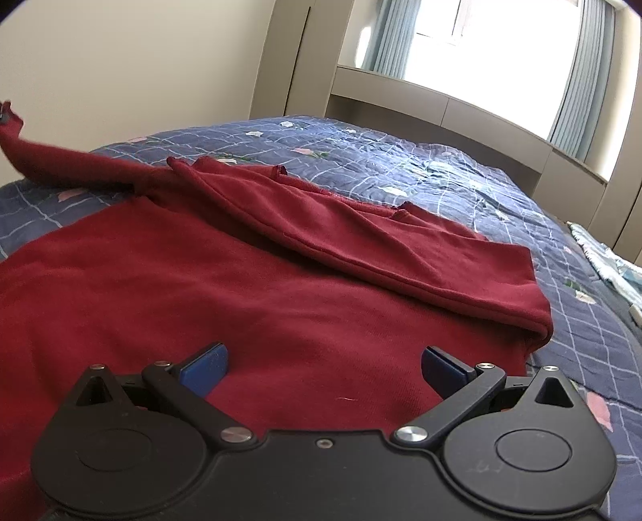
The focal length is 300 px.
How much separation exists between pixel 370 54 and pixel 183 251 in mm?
2229

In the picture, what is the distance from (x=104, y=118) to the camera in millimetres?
895

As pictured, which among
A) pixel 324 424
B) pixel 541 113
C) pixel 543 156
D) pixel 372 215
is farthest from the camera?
pixel 541 113

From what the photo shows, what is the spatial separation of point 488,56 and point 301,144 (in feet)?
6.484

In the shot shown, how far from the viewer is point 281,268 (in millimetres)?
224

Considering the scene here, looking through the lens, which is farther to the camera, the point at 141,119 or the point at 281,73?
the point at 281,73

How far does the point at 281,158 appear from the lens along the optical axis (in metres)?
0.502

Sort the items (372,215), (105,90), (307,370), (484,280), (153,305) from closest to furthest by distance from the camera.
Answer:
(307,370) → (153,305) → (484,280) → (372,215) → (105,90)

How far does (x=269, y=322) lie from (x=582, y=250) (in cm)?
106.2

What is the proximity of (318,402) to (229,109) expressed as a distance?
6.367 feet

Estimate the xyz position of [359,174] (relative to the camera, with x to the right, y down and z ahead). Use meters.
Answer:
(0.063, -0.188, 0.529)

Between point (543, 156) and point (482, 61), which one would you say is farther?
point (482, 61)

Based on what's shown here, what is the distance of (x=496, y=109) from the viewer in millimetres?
1639

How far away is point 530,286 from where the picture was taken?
0.834 ft

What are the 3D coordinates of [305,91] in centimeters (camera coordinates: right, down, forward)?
(-12.7, -116.9, 163.6)

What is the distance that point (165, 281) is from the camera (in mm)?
181

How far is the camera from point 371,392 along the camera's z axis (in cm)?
13.9

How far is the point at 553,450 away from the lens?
0.040 meters

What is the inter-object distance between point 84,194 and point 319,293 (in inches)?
12.20

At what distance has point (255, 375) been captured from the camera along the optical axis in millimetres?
136

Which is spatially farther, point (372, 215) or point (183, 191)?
point (372, 215)

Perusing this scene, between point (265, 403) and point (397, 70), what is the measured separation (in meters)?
2.251

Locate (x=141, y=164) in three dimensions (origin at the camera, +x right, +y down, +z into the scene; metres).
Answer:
(-0.209, -0.127, 0.278)
